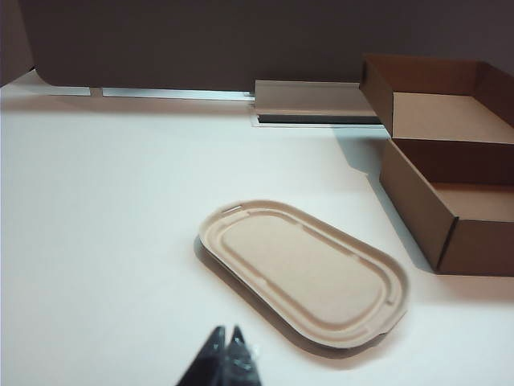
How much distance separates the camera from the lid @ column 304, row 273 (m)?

0.324 metres

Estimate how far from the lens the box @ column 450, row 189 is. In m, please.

0.486 metres

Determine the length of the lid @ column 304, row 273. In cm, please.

19.6 centimetres

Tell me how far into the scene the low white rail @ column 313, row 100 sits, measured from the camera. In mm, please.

748 millimetres

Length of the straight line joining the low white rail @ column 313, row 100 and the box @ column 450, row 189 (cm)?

35.3 centimetres

